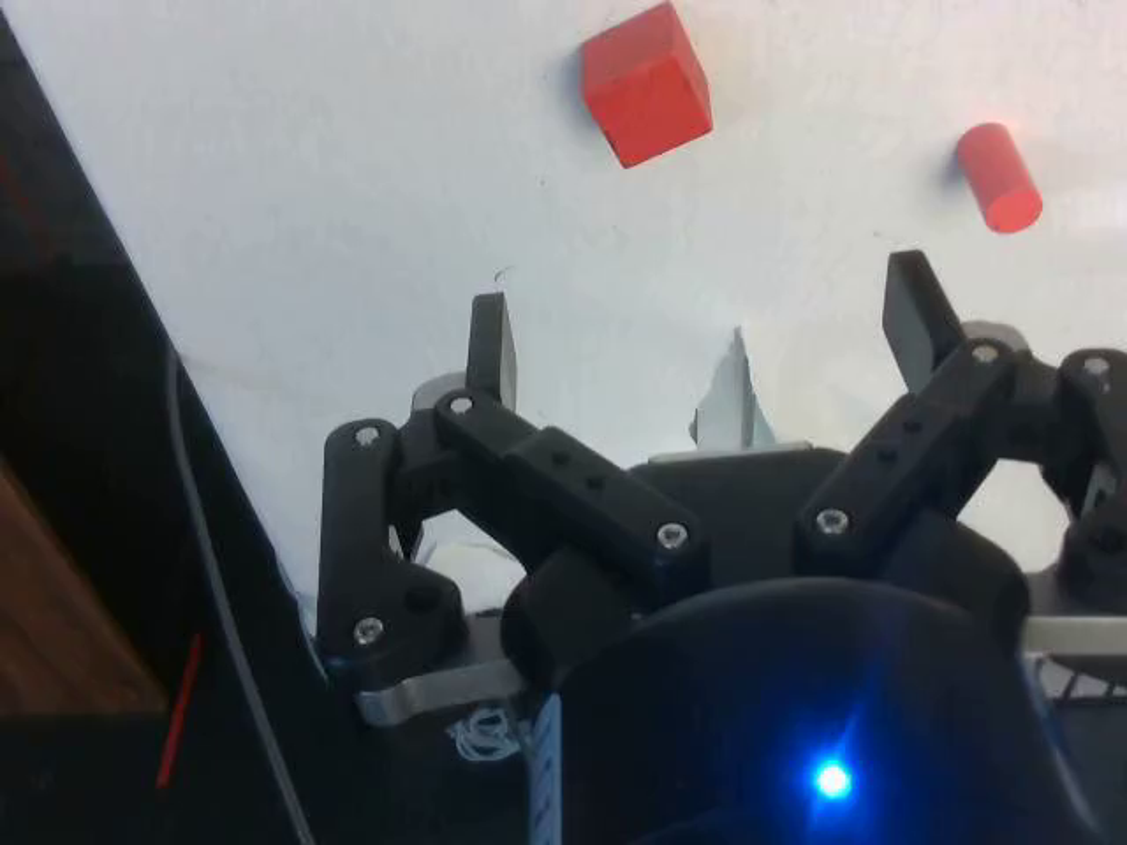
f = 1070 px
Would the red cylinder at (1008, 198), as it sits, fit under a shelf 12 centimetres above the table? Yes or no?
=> yes
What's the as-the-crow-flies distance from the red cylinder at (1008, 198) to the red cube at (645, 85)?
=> About 19.5 centimetres.
